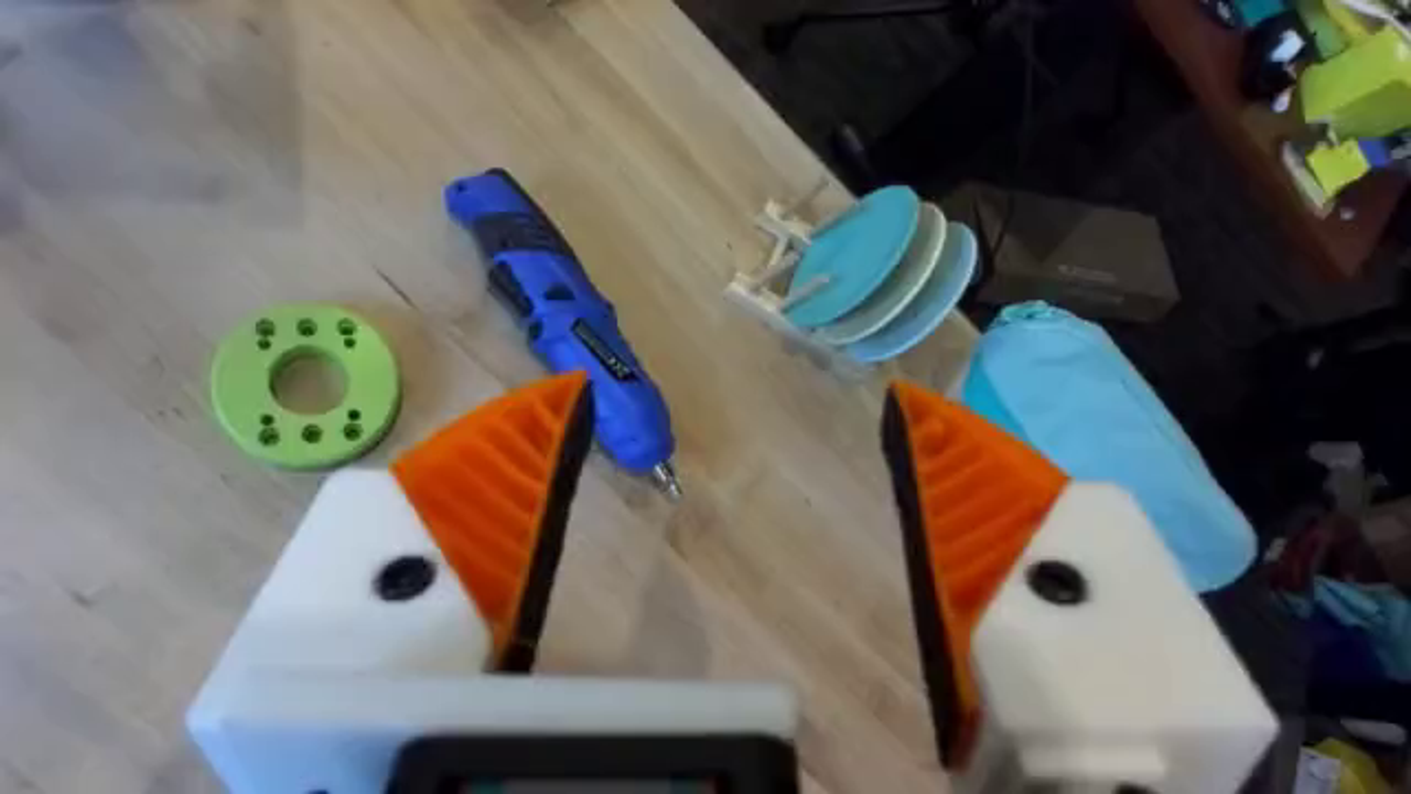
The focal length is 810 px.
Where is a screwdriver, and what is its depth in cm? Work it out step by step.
Location: (561, 327)
Edge pixels: (470, 177), (675, 480)
Apparent size = √((675 − 470)² + (480 − 177)²) = 366 px
True size ≈ 22.4 cm
Distance from the camera = focal length × true size / apparent size = 810 × 22.4 / 366 = 49.6 cm
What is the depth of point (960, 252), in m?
0.519
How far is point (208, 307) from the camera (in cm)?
43.5
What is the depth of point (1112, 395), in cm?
52.1
